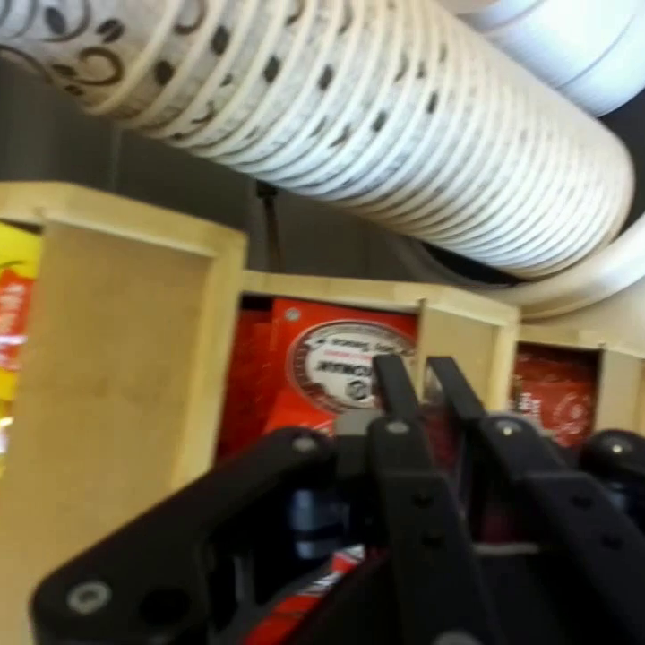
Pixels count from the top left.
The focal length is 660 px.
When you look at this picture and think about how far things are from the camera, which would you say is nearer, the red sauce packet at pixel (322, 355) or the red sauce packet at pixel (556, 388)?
Looks like the red sauce packet at pixel (322, 355).
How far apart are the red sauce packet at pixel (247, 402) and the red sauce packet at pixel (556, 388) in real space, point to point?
I get 154 millimeters.
